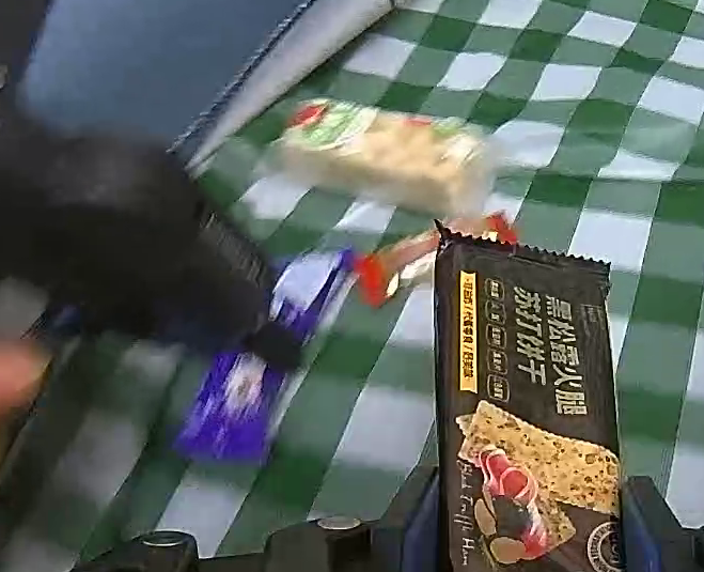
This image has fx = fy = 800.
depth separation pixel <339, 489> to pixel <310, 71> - 15.0 centimetres
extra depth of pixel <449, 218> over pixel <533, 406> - 23.5 centimetres
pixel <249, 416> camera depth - 28.8 centimetres
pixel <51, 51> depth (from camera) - 33.6 centimetres
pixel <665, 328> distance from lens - 30.4 centimetres
